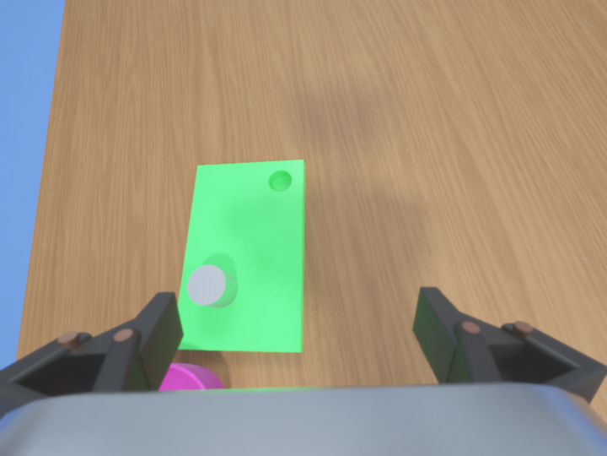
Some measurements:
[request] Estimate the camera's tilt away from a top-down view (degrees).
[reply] Approx. 20°
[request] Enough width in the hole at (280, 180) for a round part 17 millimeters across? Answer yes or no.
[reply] Yes
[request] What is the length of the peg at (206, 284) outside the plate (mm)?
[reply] Approx. 31 millimeters
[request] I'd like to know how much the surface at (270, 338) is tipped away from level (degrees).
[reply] Approx. 0°
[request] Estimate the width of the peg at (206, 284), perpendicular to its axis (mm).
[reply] Approx. 33 millimeters
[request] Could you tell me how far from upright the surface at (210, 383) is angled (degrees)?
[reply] Approx. 5°
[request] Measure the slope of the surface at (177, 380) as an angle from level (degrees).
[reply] Approx. 0°
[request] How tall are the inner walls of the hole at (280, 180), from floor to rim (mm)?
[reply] Approx. 13 millimeters
